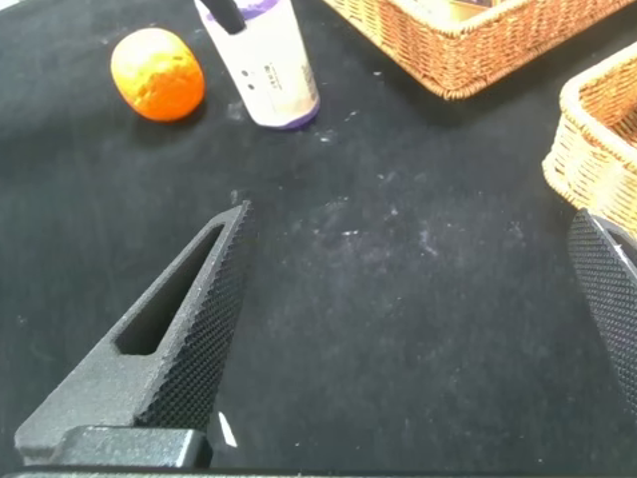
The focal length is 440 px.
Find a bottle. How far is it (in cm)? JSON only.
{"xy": [251, 23], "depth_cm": 30.1}
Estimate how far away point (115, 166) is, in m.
0.391
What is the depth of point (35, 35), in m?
0.549
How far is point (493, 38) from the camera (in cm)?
34.2
